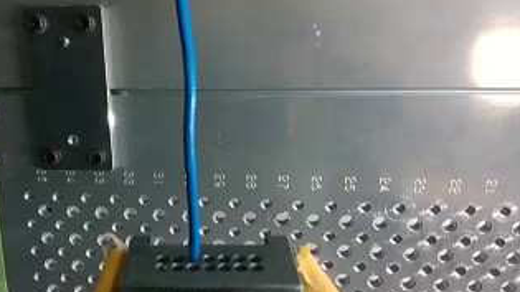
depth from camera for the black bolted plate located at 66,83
Roughly 30.7 centimetres
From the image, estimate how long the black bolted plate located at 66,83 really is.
Roughly 9.7 centimetres
